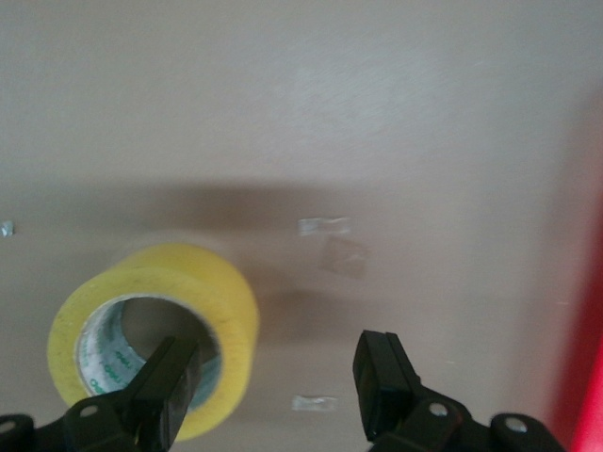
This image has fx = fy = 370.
| camera-to-surface at (574, 336) distance | 24.9 centimetres |
| far object the surface at (301, 390) vs the surface at (53, 91) | The surface at (301, 390) |
| the surface at (478, 34) → the surface at (488, 304) length | 17.1 centimetres |
| estimated depth of the surface at (435, 104) | 21.9 centimetres |
| the surface at (203, 380) distance from lens | 21.7 centimetres |
